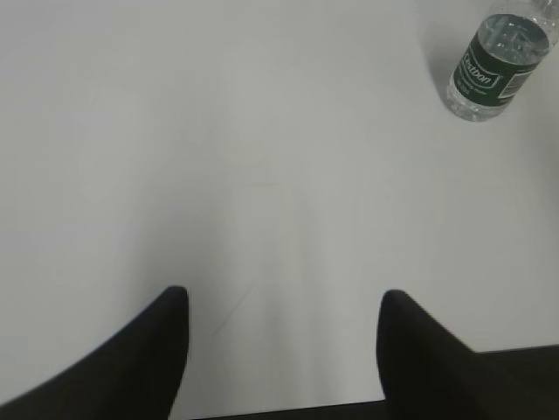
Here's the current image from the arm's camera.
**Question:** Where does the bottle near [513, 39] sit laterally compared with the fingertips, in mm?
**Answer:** It's 190mm right.

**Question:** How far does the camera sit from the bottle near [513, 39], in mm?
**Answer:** Maybe 361mm.

